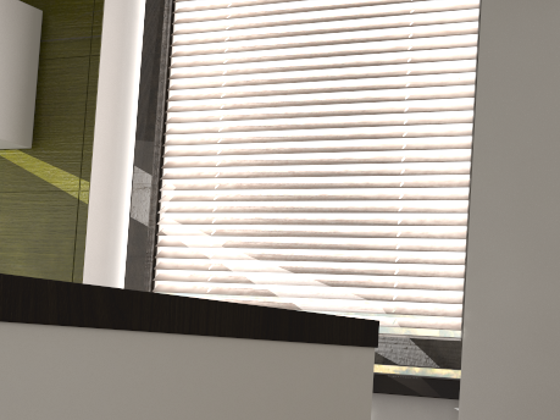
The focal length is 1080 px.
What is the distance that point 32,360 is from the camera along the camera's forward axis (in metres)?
1.26

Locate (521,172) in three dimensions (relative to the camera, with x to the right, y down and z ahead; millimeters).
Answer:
(567, -87, 2520)

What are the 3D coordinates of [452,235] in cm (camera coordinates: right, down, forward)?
(47, 7, 291)

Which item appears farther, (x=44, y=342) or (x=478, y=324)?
(x=478, y=324)

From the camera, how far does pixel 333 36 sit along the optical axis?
12.8 metres

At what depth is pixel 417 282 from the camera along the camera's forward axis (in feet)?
9.67

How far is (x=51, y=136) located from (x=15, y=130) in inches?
4.4

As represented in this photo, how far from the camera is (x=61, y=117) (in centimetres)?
339

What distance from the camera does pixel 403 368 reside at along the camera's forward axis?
12.8 m

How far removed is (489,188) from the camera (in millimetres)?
2553

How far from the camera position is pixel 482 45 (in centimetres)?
261

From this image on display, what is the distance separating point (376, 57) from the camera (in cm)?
1301

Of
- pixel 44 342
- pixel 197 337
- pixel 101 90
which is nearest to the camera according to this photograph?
pixel 44 342

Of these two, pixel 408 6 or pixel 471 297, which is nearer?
pixel 471 297

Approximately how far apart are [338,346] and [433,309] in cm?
102

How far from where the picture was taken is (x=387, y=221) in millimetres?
3008

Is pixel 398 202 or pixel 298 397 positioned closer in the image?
pixel 298 397

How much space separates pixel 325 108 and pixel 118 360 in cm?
1142

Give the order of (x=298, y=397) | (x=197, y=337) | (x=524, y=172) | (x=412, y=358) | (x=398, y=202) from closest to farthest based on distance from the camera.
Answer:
(x=197, y=337)
(x=298, y=397)
(x=524, y=172)
(x=412, y=358)
(x=398, y=202)

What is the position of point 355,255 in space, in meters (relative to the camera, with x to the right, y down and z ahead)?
(0.21, 0.13, 3.05)

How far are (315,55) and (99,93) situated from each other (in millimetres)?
672

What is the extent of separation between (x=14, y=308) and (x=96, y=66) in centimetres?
220

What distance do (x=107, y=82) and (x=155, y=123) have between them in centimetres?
19
